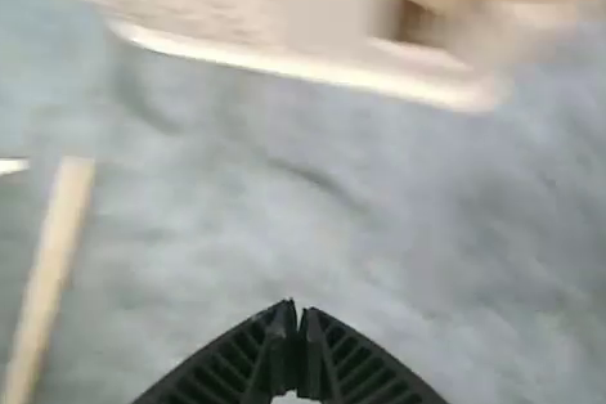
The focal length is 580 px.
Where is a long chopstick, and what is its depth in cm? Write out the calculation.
Pixel: (40, 292)
Endpoints: (17, 325), (50, 334)
Size in the image = √((50 - 17)² + (334 - 325)²) = 34 px
Real size ≈ 1.3 cm
Distance = focal length × real size / size in the image = 580 × 1.3 / 34 = 22.2 cm
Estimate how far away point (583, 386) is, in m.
0.219
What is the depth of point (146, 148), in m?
0.223
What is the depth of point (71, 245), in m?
0.226
